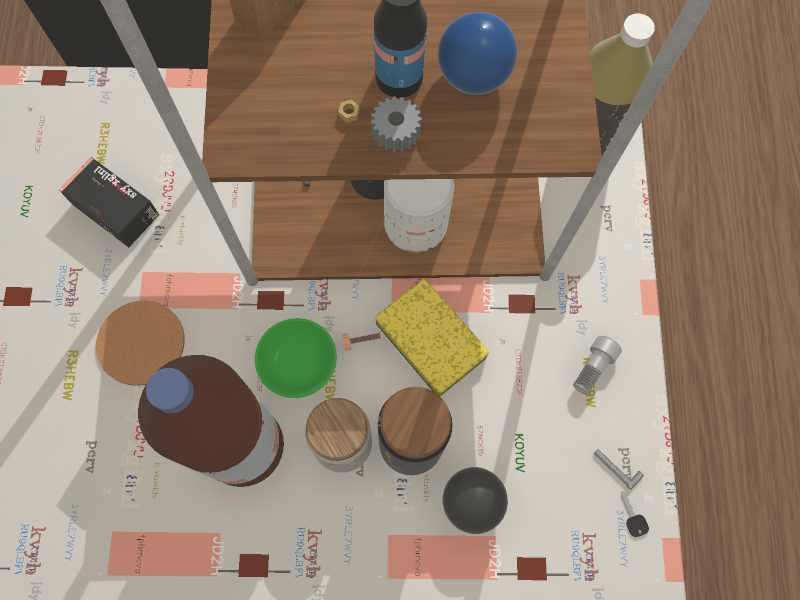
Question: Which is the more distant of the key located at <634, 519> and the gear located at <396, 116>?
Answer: The key.

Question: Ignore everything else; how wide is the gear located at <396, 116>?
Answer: Around 1.6in.

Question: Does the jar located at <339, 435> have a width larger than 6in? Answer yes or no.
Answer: No.

